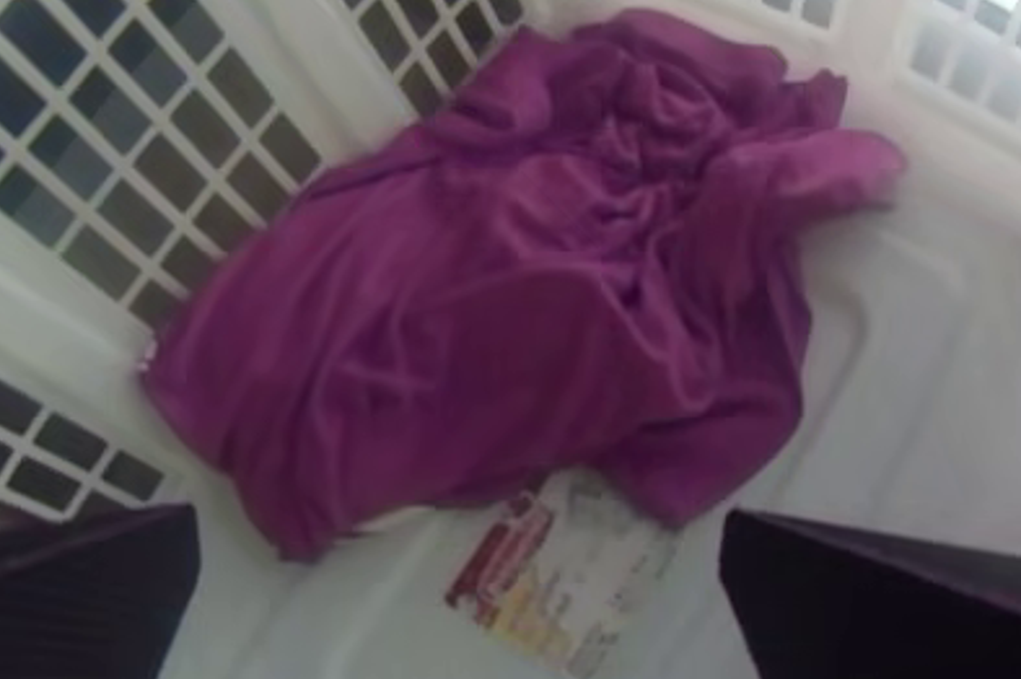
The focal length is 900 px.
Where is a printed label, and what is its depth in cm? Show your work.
Location: (571, 581)
Opposite edges: (511, 647), (611, 496)
Apparent size = √((611 - 511)² + (647 - 496)²) = 181 px
True size ≈ 6.6 cm
Distance from the camera = focal length × true size / apparent size = 900 × 6.6 / 181 = 32.8 cm
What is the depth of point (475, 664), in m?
0.30
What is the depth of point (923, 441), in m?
0.30
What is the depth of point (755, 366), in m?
0.31
